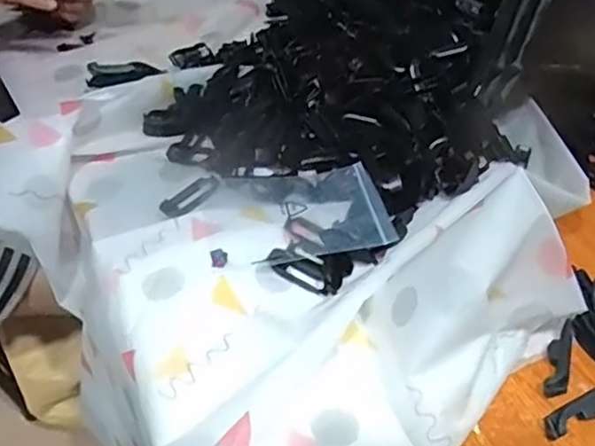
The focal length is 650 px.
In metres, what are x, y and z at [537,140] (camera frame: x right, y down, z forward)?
(0.248, -0.085, 0.657)

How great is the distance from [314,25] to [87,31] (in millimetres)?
278

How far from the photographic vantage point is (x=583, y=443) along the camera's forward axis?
43.9 cm

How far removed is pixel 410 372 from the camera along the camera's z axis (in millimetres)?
417

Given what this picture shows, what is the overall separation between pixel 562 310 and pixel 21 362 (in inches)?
29.44

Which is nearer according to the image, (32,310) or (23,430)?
(32,310)

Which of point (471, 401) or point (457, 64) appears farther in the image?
point (457, 64)

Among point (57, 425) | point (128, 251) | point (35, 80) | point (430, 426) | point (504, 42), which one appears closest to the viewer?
point (430, 426)

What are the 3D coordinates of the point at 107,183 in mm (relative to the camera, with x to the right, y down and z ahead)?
(-170, -36, 599)

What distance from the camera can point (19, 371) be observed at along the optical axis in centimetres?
93.2

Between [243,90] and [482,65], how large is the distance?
0.786 feet

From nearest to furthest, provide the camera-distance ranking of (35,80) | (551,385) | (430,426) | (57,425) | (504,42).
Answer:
(430,426), (551,385), (504,42), (35,80), (57,425)

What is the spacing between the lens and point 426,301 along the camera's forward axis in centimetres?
42.6

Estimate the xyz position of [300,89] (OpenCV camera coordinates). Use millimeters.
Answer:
(3, -139, 679)

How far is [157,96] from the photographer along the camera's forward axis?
64.9 centimetres

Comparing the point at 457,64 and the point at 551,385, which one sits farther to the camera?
the point at 457,64

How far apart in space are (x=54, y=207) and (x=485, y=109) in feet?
1.380

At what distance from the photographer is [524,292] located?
0.441 m

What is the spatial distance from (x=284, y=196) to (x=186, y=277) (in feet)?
0.382

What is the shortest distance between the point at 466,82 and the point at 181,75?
28.5 centimetres

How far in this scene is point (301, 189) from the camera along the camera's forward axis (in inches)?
23.13

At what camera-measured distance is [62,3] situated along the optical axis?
2.453 feet

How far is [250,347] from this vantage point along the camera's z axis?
0.485 metres
